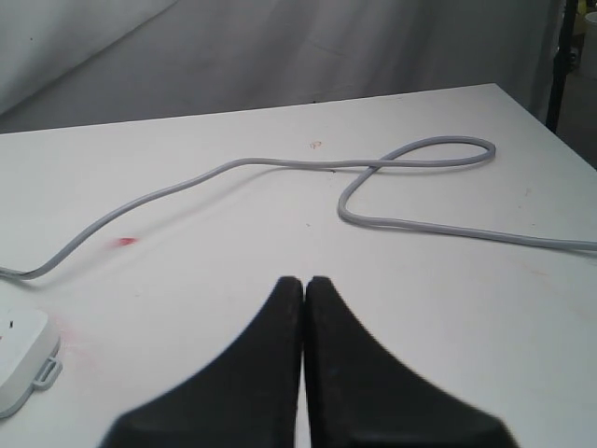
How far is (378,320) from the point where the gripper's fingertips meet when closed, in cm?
22.1

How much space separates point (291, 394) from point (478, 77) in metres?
0.972

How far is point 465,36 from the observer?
2.884 feet

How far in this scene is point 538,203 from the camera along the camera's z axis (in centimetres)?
42.3

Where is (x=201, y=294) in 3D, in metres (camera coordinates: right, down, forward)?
(-0.076, 0.070, 0.363)

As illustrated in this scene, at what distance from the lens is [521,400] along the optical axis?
271mm

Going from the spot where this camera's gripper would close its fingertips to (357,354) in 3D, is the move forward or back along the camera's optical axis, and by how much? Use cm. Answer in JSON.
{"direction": "back", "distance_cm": 4.2}

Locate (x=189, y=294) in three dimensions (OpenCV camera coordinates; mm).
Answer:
(-85, 71, 364)

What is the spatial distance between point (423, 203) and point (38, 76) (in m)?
0.758

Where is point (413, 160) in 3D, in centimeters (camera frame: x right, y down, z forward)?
(12.8, -4.9, 50.4)

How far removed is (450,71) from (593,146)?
420 mm

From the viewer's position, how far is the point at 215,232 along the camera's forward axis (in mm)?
426

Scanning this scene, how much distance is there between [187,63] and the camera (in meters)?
0.868

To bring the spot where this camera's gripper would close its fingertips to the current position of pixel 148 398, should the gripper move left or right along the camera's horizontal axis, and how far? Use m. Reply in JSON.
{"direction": "left", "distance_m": 0.095}

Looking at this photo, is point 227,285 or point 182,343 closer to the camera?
point 182,343

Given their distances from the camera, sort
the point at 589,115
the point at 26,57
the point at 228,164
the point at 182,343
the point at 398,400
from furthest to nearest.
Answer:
1. the point at 589,115
2. the point at 26,57
3. the point at 228,164
4. the point at 182,343
5. the point at 398,400

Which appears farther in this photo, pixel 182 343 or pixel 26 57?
pixel 26 57

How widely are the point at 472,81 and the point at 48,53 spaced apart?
2.634 ft

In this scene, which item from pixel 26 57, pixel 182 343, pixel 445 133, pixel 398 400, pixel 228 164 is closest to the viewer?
pixel 398 400

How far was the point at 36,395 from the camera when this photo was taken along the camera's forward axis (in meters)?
0.300

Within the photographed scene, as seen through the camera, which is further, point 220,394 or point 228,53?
point 228,53

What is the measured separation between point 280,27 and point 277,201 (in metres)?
0.506

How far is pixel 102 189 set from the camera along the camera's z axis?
1.659 ft

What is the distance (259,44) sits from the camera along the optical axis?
0.863 m

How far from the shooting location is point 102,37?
0.827 meters

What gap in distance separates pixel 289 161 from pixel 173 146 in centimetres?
16.3

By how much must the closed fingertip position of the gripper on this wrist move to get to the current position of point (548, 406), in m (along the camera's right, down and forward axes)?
(0.144, 0.082, 0.147)
